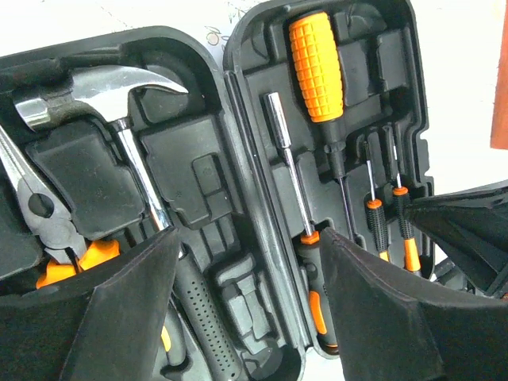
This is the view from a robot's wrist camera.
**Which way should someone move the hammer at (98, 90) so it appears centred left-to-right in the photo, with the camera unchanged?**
right

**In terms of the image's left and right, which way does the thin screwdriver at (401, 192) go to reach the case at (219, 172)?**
left

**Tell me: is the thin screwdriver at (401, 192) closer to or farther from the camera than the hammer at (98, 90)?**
farther

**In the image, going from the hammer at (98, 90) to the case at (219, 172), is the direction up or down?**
down

